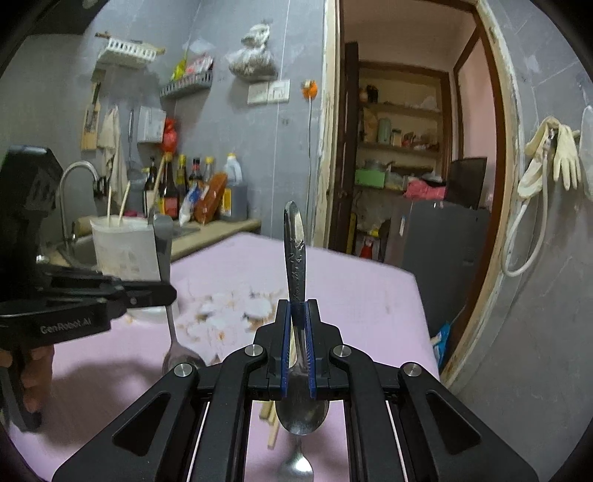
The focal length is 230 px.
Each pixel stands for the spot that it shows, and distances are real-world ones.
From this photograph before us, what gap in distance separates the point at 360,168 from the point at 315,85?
1247mm

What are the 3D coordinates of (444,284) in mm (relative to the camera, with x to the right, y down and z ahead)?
(799, 195, 1014)

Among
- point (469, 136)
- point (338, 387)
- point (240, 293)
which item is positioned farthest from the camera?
point (469, 136)

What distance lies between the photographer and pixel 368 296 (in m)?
0.364

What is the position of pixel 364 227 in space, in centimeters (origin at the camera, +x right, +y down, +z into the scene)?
(64.6, -18.7, 201.0)

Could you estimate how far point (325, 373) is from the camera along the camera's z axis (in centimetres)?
7.1

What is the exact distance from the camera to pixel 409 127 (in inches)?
64.61

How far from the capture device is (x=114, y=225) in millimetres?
306

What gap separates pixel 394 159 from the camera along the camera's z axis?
1.747 metres

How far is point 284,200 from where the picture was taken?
2.688 ft

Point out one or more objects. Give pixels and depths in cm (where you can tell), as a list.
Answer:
- holder (122, 245): 22.7 cm
- tap (62, 199)

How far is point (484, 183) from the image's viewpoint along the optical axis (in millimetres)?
827

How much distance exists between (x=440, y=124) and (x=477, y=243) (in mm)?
1229

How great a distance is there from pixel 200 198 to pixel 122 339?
0.656m

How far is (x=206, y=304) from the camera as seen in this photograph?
0.315 m

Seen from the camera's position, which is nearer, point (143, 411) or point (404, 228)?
point (143, 411)

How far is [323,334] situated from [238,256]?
1.401 ft

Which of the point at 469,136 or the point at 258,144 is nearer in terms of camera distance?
the point at 258,144
